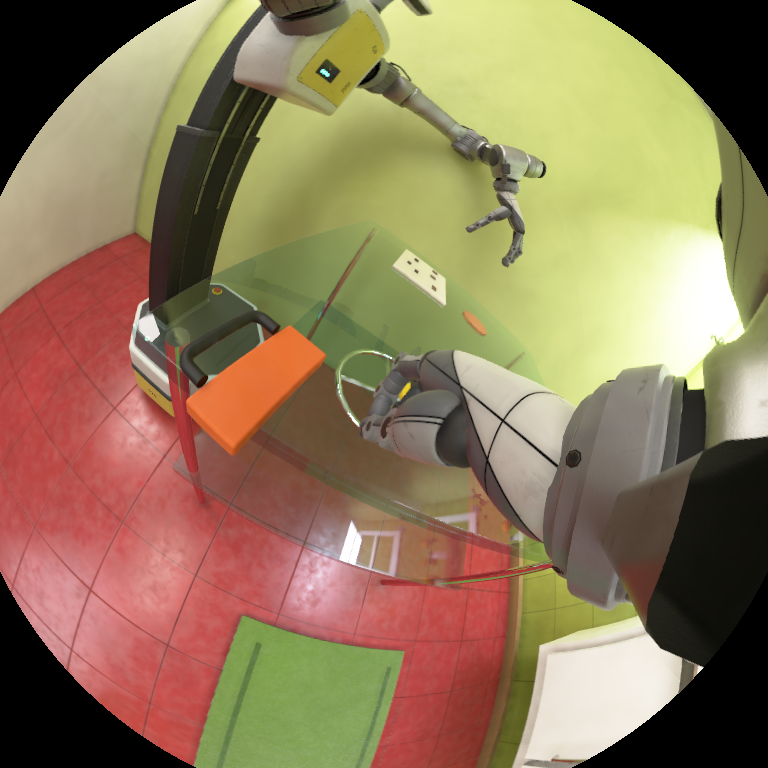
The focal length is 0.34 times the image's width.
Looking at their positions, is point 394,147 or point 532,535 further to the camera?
point 394,147

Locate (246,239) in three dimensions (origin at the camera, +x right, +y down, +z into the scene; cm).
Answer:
(-67.2, -70.6, 99.7)

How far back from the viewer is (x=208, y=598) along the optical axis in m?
0.470

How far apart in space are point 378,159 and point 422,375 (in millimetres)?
1022

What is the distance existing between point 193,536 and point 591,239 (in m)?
1.821

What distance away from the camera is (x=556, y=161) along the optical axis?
1.777 ft

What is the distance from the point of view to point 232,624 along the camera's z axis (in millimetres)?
454

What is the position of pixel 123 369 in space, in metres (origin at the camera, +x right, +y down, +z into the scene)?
(-1.075, -0.060, 0.673)

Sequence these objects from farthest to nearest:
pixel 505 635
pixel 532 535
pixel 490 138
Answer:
pixel 505 635
pixel 490 138
pixel 532 535

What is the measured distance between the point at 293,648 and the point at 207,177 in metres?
1.405

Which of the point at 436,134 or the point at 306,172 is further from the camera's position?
the point at 306,172

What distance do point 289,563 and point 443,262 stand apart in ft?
4.167

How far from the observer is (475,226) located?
1.662 feet

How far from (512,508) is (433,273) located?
0.775 meters

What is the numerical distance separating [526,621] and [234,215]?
9.231 feet

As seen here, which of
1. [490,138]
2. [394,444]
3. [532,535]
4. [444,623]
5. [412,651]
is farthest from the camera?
[444,623]

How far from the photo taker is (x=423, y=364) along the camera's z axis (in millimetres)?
130

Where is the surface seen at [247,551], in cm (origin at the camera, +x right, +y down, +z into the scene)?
(-45.9, 56.3, 65.3)

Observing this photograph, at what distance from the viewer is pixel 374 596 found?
2.544 feet

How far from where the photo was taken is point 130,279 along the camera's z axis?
0.849 meters

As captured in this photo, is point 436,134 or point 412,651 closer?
point 436,134

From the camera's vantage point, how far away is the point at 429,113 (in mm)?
454

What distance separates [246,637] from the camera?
0.436m
